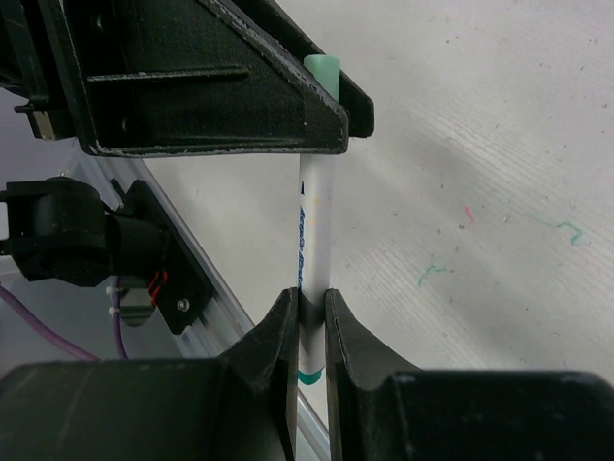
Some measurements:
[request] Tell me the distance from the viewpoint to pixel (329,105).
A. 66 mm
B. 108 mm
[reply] B.
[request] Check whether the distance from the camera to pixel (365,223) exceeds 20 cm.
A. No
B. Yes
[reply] B.
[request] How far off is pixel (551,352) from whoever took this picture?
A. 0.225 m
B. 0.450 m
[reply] A.
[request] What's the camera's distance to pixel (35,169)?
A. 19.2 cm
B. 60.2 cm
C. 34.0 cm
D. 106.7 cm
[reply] B.
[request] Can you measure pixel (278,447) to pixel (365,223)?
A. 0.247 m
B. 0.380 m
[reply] A.
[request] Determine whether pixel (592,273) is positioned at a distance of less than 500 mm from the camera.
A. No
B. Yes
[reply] B.
